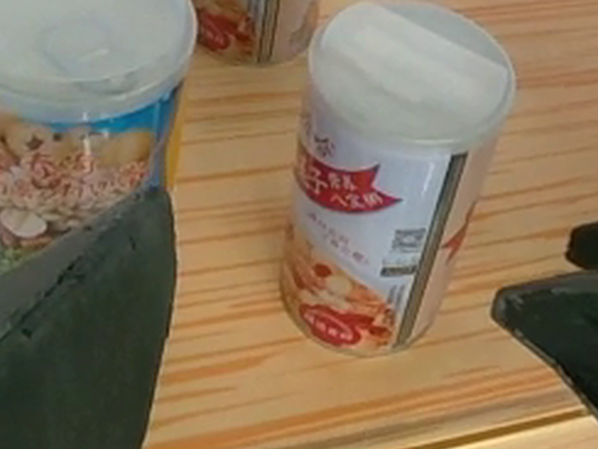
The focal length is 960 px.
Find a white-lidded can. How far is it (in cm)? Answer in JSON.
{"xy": [412, 82], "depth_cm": 29.7}
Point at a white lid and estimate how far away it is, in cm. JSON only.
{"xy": [57, 30], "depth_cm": 24.7}
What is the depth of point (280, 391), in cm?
34.2
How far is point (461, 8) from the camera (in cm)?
51.1
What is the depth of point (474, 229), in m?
0.413
